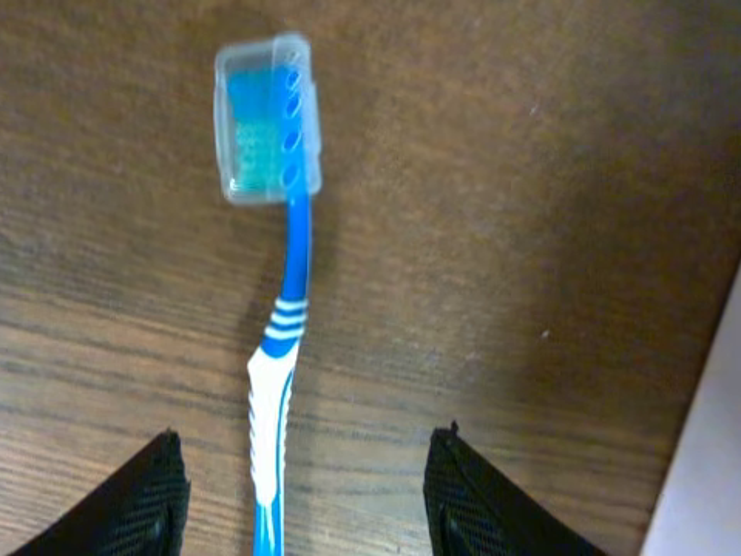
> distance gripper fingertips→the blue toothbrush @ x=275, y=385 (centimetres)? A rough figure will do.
About 4 centimetres straight-line.
